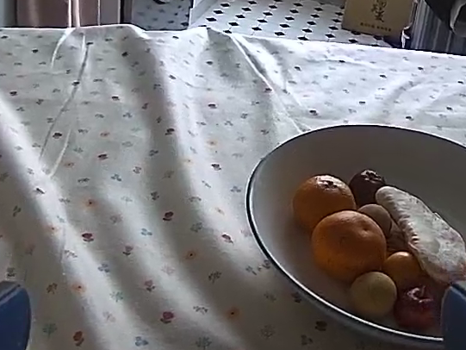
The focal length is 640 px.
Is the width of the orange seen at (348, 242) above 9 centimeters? No.
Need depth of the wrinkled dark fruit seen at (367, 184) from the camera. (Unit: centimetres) ~43.1 centimeters.
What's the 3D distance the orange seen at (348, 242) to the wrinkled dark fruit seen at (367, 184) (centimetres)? ~8.5 centimeters.
